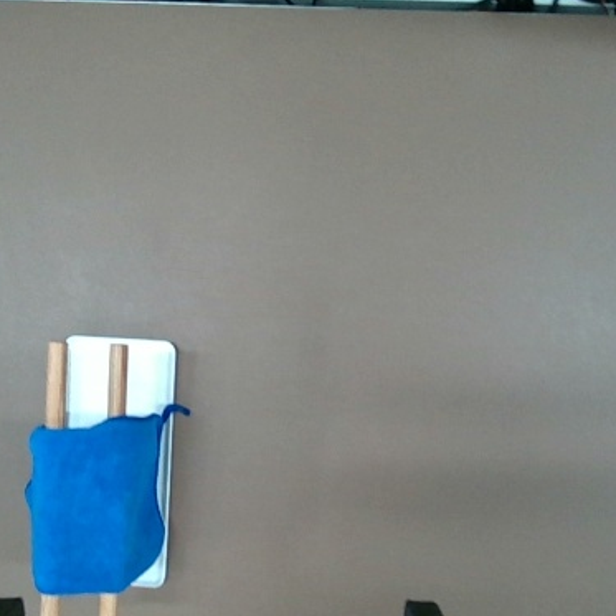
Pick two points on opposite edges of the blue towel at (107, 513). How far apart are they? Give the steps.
Actual size ≈ 14.5 cm
Edges: (107, 420), (107, 592)
Size in pixels = 592 - 420 = 172 px
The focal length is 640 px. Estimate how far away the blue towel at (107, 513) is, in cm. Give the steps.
Depth = focal length * actual size / size in pixels = 640 * 14.5 / 172 = 54.0 cm
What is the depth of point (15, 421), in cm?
63.0
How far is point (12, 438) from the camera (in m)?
0.632
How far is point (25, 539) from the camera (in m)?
0.640
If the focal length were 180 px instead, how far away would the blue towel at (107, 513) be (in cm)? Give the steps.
Depth = focal length * actual size / size in pixels = 180 * 14.5 / 172 = 15.2 cm
